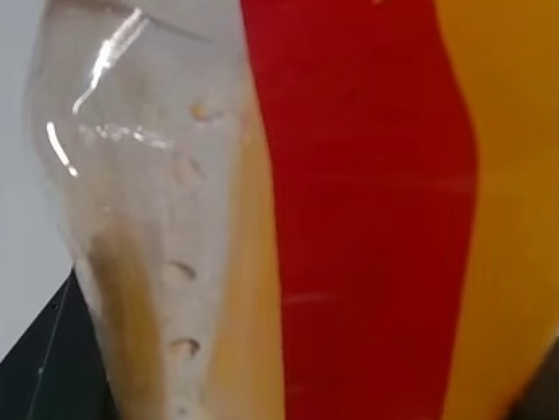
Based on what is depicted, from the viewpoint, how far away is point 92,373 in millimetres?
64

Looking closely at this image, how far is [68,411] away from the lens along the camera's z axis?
2.38 inches

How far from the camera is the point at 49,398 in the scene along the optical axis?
6.1cm

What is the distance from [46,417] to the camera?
60mm

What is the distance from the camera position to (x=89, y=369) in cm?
6.5
